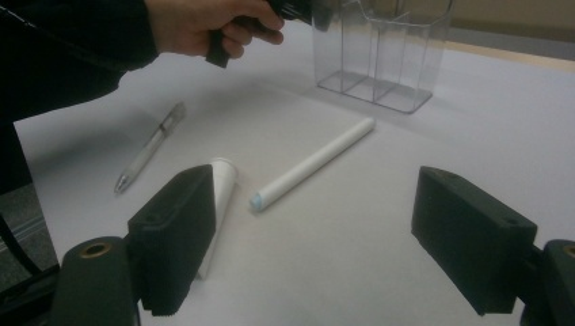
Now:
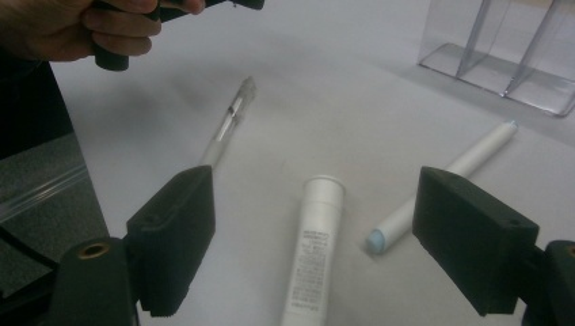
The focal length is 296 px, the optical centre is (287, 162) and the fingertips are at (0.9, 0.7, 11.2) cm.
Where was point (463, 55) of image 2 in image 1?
[342, 75]
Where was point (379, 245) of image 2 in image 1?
[257, 204]
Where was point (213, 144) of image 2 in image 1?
[142, 152]
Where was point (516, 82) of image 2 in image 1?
[379, 91]
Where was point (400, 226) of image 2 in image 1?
[276, 190]
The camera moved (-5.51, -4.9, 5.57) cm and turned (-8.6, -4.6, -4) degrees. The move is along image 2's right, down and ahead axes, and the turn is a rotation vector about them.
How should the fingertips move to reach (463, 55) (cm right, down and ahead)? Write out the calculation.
In image 1: (342, 75)
Lens distortion: small
With the camera's turn undone = (342, 75) rotated by (8.6, 4.6, 4) degrees = (379, 27)
Disparity in x = 379 - 463 = -84 px
Pixels from centre = 379 - 287 = 92 px
Depth = (focal length * move right - pixels from centre * move ahead) / disparity = (296 * (-5.51) - 92 * 5.57) / (-84) = (-1630.96 - 512.44) / (-84) = -2143.4 / (-84) = 25.5 cm
Right of the camera: about 15.3 cm
Down from the camera: about -9.4 cm
Offset = (right, down, depth) - fingertips = (15.3, -9.4, 25.5) - (0.9, 0.7, 11.2) = (14.4, -10.1, 14.3) cm
Would closing now pinch that exact spot? no
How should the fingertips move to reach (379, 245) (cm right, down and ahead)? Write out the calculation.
In image 1: (257, 204)
Lens distortion: small
With the camera's turn undone = (257, 204) rotated by (8.6, 4.6, 4) degrees = (280, 158)
Disparity in x = 280 - 379 = -99 px
Pixels from centre = 280 - 287 = -7 px
Depth = (focal length * move right - pixels from centre * move ahead) / disparity = (296 * (-5.51) - (-7) * 5.57) / (-99) = (-1630.96 - (-38.99)) / (-99) = -1591.97 / (-99) = 16.1 cm
Right of the camera = (x - centre x) * depth / focal length = (379 - 287) * 16.1 / 296 = 5.0 cm
Down from the camera = (y - centre y) * depth / focal length = (245 - 162) * 16.1 / 296 = 4.5 cm
Offset = (right, down, depth) - fingertips = (5.0, 4.5, 16.1) - (0.9, 0.7, 11.2) = (4.1, 3.8, 4.9) cm
Would closing now pinch that exact spot? no
